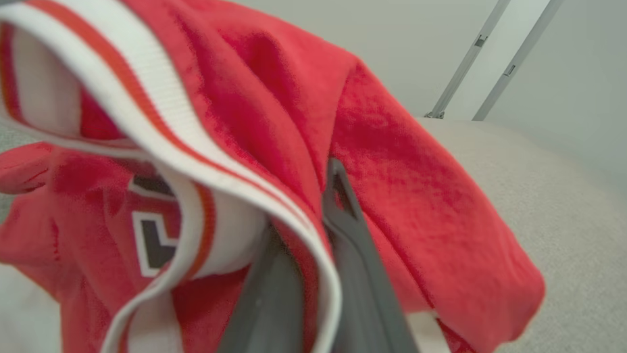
| estimated depth of the surface at (610, 105) | 69.9 centimeters |
| closer to viewer the surface at (626, 101) vs the surface at (485, 74) | the surface at (626, 101) |
| the surface at (331, 21) depth | 67.8 centimeters |
